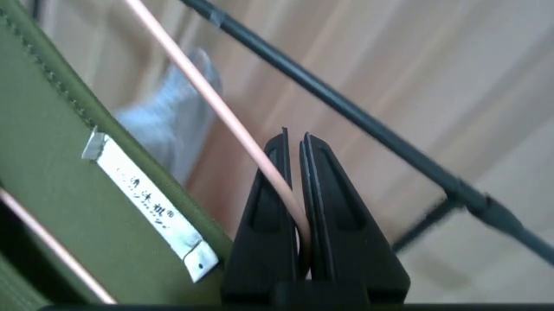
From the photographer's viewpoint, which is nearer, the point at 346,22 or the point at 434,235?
the point at 346,22

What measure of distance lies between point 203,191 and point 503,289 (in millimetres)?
816

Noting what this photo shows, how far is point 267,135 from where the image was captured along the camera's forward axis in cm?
65.0

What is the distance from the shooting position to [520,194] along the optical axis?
58.2 cm

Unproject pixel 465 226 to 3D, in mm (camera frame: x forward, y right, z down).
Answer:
(647, 435, 160)

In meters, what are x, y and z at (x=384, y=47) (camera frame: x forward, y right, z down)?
(0.498, 0.192, -0.195)

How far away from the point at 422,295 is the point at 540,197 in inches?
15.39

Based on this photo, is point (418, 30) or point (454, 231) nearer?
point (418, 30)

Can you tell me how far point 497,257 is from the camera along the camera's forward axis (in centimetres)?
67.2

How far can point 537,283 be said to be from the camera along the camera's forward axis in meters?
0.683

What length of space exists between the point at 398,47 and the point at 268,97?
0.261 meters

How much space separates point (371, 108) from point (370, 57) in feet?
0.322

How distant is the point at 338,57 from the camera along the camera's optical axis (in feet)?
1.718

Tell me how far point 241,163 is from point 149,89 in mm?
314

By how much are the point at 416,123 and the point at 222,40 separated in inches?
16.29

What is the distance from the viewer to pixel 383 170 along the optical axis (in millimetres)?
619

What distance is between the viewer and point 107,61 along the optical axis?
681 mm

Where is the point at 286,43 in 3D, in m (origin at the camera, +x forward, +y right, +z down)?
(0.533, 0.021, -0.214)

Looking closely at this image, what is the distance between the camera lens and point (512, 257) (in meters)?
0.664

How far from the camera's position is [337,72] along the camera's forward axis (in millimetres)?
538

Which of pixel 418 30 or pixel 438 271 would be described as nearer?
pixel 418 30
